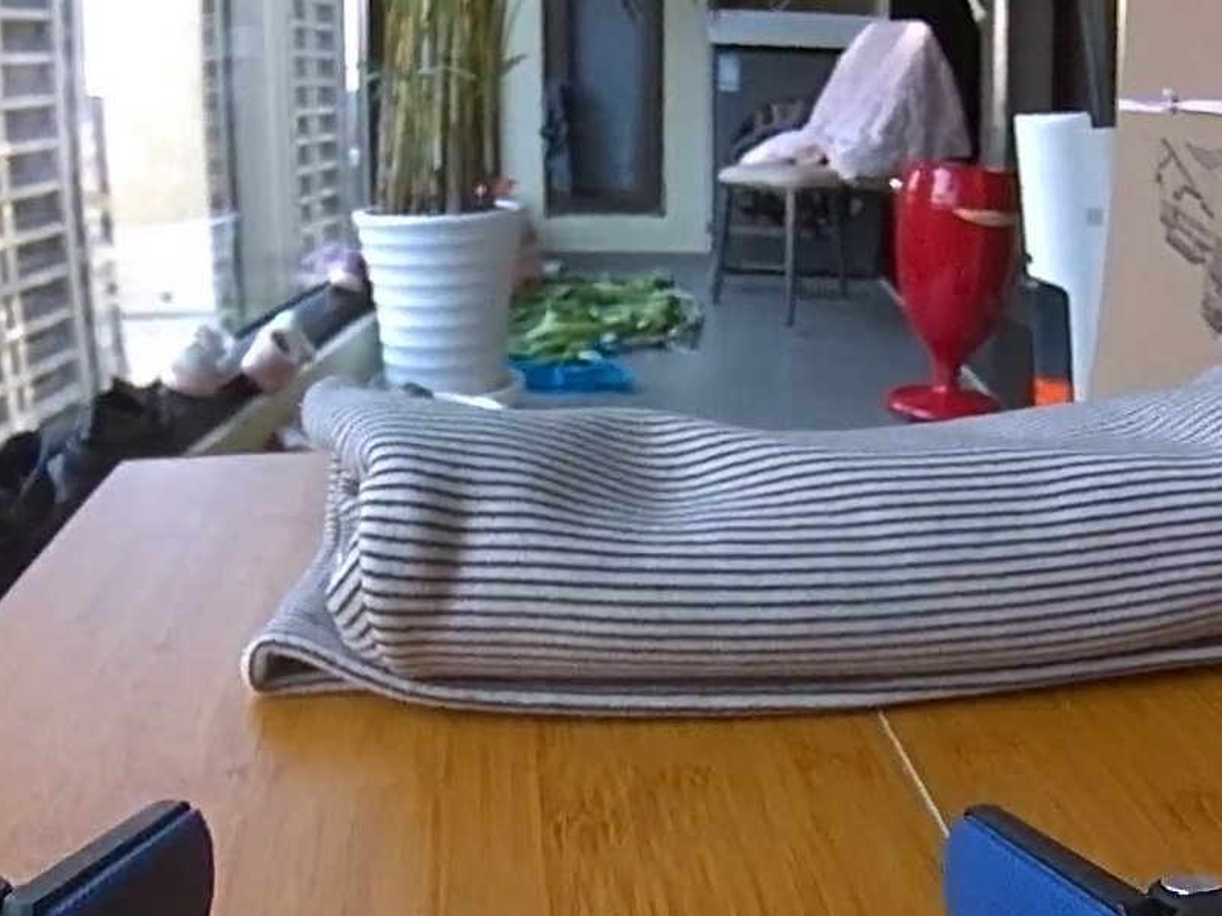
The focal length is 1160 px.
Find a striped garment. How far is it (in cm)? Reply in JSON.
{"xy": [803, 549], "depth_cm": 27.6}
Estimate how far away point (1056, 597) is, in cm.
27.7
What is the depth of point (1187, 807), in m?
0.243
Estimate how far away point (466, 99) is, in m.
2.033
